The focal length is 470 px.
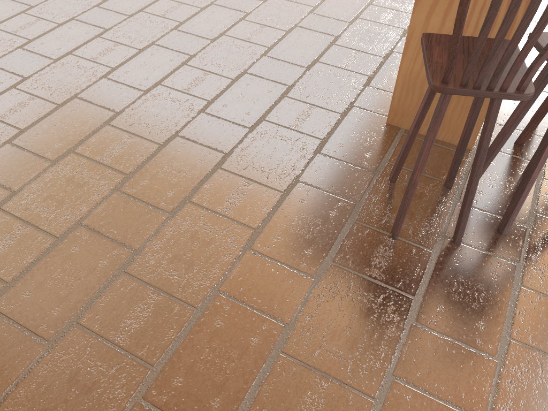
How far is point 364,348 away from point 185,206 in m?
1.15

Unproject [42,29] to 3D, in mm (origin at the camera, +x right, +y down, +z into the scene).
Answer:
(-1842, -1400, 3768)

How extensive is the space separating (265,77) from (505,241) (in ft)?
6.23

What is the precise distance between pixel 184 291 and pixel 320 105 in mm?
1611

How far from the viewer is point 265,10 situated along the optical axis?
13.3ft

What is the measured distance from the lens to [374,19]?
3.99m

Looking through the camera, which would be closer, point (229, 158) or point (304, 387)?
point (304, 387)

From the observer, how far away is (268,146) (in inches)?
111

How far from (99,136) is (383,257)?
5.93ft

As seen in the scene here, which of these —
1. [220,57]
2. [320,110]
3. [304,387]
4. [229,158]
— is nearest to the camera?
[304,387]

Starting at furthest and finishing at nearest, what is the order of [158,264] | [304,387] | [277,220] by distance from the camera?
[277,220], [158,264], [304,387]

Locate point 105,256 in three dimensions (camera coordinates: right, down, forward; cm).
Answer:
(-80, 24, 225)

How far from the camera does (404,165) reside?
2.73m

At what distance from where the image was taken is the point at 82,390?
5.95 ft

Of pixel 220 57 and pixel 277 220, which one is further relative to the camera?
pixel 220 57

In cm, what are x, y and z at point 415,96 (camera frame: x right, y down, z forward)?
(83, -64, 279)

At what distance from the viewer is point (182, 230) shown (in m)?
2.37

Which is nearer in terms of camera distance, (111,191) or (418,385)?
(418,385)

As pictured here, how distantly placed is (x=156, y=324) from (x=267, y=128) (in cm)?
143

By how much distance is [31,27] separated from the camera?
3.78 meters

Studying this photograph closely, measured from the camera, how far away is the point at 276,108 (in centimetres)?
309

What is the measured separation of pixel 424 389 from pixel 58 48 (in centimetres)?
338

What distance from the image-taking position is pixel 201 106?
309 cm
